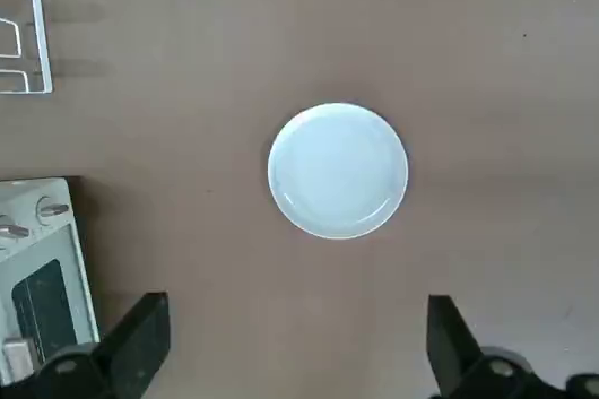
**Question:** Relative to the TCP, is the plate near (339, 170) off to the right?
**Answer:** yes

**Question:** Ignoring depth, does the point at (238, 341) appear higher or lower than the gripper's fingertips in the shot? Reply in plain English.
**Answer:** The point at (238, 341) is lower in the shot.

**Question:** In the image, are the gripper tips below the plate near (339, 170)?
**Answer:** Yes.

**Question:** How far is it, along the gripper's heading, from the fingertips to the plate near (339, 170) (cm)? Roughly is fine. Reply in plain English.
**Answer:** In the gripper's forward direction, the gap from the tips to the plate near (339, 170) measures 43 centimeters.

